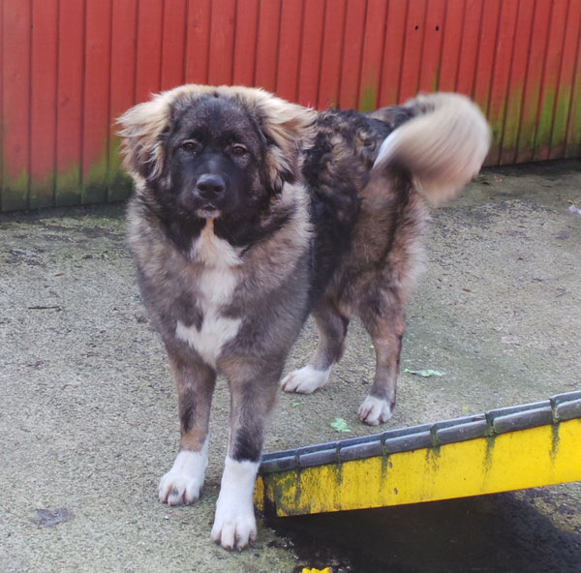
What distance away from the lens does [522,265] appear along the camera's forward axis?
19.4 feet

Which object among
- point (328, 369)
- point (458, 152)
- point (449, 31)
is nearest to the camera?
point (458, 152)

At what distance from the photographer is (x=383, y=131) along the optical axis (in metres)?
3.90

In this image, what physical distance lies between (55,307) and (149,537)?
2.01m

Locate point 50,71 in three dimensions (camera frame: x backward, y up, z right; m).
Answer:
(-5.77, 1.36, -1.51)

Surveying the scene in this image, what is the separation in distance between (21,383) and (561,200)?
4709 millimetres

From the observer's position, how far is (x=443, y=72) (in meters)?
7.23

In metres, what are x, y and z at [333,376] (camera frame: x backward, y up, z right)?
(-4.41, -0.44, 0.21)

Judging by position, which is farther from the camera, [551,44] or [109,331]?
[551,44]

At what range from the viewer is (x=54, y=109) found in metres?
5.85

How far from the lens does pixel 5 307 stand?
4.72 m

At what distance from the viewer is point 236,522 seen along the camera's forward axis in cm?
308

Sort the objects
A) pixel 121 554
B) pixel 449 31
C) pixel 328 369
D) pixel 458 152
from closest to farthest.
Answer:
pixel 121 554 < pixel 458 152 < pixel 328 369 < pixel 449 31

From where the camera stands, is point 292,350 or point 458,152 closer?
point 458,152

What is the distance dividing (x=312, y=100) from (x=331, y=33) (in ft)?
1.64

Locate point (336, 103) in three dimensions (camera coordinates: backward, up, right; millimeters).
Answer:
(-6785, 1361, 341)

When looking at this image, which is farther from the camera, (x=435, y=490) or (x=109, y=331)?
(x=109, y=331)

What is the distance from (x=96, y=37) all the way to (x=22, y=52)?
474mm

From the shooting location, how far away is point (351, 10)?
6.68 meters

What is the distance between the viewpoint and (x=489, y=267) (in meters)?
5.86

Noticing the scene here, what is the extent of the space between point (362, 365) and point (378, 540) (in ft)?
4.66

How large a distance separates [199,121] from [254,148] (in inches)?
8.0

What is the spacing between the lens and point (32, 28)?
5.65 meters
